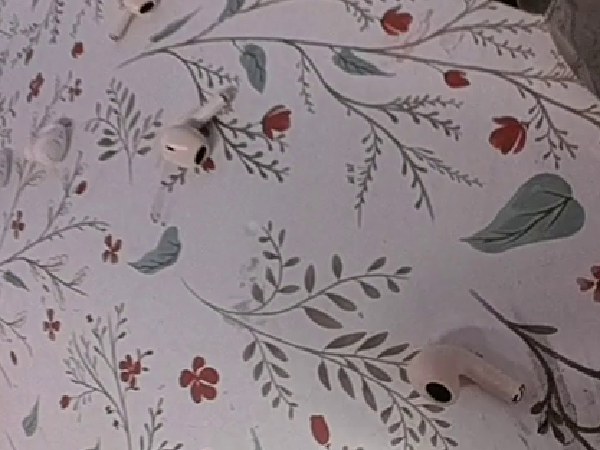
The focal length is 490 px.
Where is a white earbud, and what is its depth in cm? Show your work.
Pixel: (436, 368)
Edge pixels: (409, 375), (508, 375)
Apparent size = 508 - 409 = 99 px
True size ≈ 2.8 cm
Depth = focal length * true size / apparent size = 490 * 2.8 / 99 = 13.9 cm
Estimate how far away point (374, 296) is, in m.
0.143
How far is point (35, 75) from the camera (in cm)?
22.6
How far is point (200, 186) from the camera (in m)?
0.170
